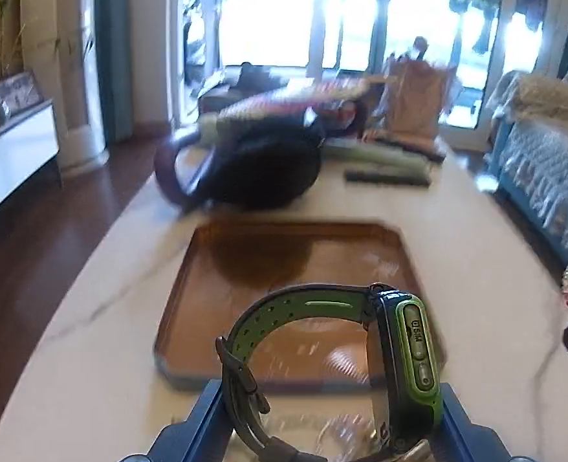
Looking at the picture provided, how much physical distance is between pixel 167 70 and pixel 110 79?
0.315 metres

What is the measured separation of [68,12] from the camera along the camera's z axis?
136.2 cm

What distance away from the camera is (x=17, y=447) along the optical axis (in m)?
0.233

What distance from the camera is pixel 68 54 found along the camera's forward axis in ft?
4.763

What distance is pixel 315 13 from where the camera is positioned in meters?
1.933

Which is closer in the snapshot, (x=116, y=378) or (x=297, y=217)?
(x=116, y=378)

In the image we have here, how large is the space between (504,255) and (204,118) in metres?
0.591

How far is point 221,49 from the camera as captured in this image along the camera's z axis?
11.258ft

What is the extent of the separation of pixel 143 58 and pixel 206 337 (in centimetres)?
205.4

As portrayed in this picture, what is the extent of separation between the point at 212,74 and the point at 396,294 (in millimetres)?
3477

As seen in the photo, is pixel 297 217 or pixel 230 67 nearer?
pixel 297 217

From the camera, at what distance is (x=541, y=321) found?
369mm

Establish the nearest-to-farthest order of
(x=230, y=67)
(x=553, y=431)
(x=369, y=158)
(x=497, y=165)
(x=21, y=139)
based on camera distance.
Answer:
(x=553, y=431), (x=369, y=158), (x=21, y=139), (x=497, y=165), (x=230, y=67)

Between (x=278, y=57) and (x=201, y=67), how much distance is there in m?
0.872

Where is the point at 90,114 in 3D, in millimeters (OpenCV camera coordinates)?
(-914, -568, 1664)

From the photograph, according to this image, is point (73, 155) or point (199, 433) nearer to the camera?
point (199, 433)

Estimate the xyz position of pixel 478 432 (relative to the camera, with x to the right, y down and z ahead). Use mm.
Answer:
(47, 48, 79)

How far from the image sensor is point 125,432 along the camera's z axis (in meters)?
0.259

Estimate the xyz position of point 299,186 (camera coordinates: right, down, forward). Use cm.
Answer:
(2.0, -5.9, 52.8)

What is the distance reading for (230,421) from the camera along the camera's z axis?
3.99 inches

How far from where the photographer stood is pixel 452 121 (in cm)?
224.2

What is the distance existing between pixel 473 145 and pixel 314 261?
2.150 metres

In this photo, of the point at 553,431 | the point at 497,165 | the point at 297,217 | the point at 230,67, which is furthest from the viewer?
the point at 230,67
